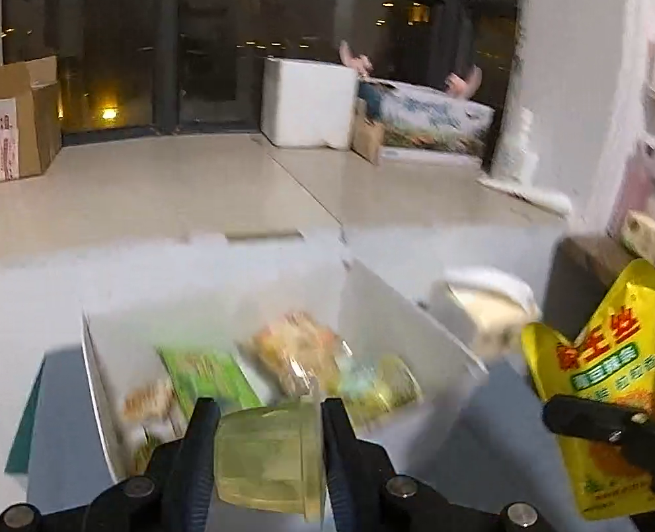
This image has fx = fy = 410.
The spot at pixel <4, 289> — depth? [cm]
34.4 centimeters
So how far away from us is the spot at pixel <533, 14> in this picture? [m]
0.704 meters
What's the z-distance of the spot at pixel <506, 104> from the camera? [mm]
839 millimeters
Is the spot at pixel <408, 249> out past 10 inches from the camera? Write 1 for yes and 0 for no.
1
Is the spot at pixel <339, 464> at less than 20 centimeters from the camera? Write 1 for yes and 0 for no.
1
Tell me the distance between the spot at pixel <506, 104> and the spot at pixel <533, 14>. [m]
0.238 meters
